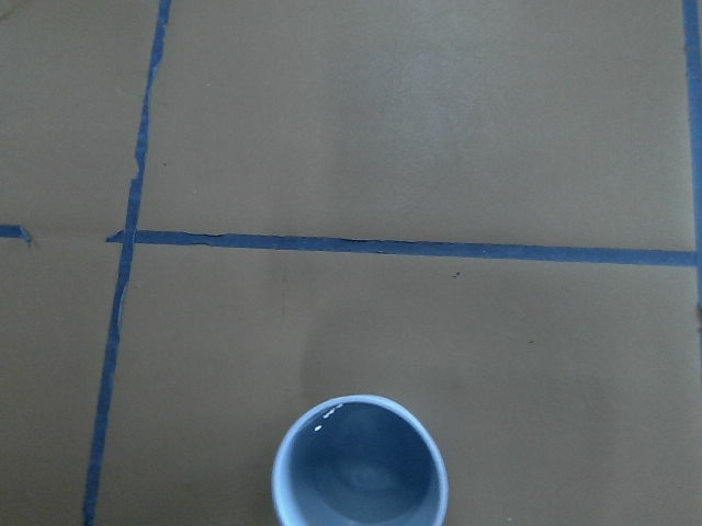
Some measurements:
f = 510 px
Query: Checking: how far is the spot at pixel (641, 36) from the spot at pixel (79, 22) in mm? Leave out the unit.
Result: 438
Query: Estimate how far from the lens the spot at pixel (420, 415) is. [mm] Leave out the unit.
Result: 333
Query: closer one? the spot at pixel (79, 22) / the spot at pixel (512, 278)
Result: spot at pixel (512, 278)
Query: What is the depth value of the spot at pixel (641, 36) in mm? Leave out the unit.
Result: 362
Query: So how far away from us is the spot at pixel (534, 75) in this picture in mm? Leave out the unit.
Result: 366
Query: What's the distance to the spot at pixel (667, 34) from the camera position in mm? Leave out the unit.
Result: 360
Query: How far into the scene is the spot at pixel (255, 227), counting from the camera in mm? Leave out the unit.
Result: 369
